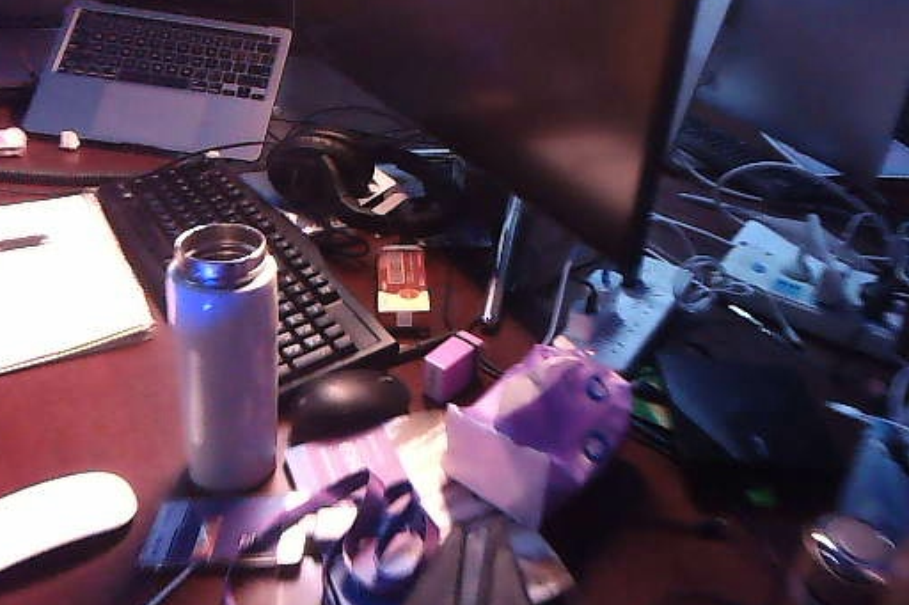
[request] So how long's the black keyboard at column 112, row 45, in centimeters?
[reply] Around 27.0 centimeters, longest side.
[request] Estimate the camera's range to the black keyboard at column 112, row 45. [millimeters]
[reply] The depth is 1102 millimeters.
